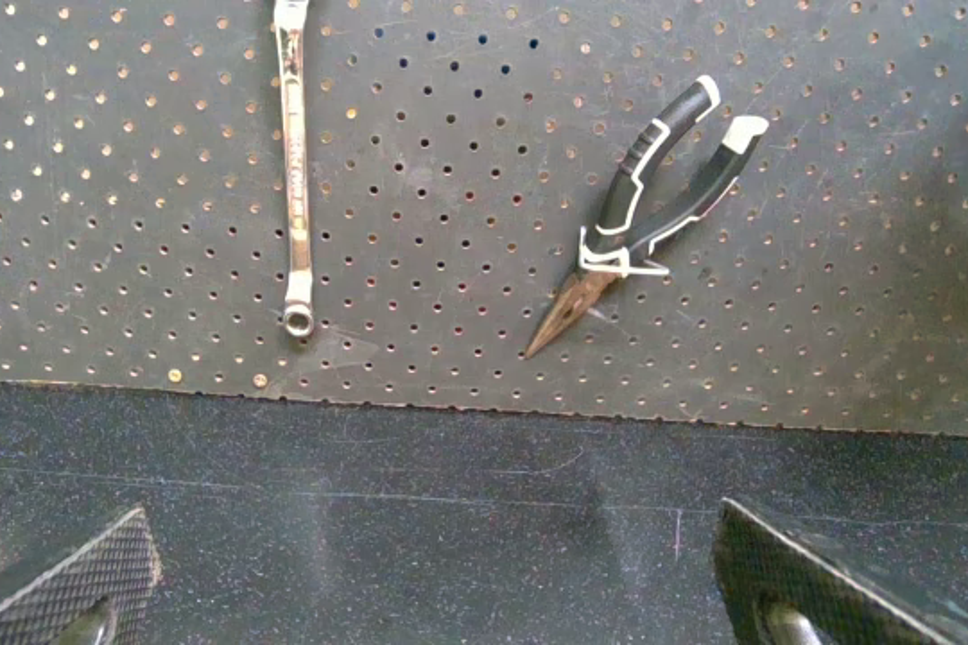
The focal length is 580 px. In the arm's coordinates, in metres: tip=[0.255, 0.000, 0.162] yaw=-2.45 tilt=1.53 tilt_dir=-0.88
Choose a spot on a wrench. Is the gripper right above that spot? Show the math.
Wrench: at (293, 162)
Going straight down, the gripper lands: below the picture
Offset right in the picture ~ -0.082 m
Offset up in the picture ~ 0.230 m
Picture right, in the arm's axes = (cos(yaw), sin(yaw)) = (cos(-2.45), sin(-2.45)) = (-0.770, -0.638)
Picture up, in the arm's axes = (-sin(yaw), cos(yaw)) = (0.638, -0.770)
Move = offset right * picture right + offset up * picture up = -0.082 * (-0.770, -0.638) + 0.230 * (0.638, -0.770) = (0.210, -0.125) m
New position = tip + move = (0.255, 0.000) + (0.210, -0.125) = (0.465, -0.125) m
Distance to move = sqrt(0.210**2 + (-0.125)**2) = 0.244 m
Lined up (within 0.02 m)? 0.244 >= 0.02, so no
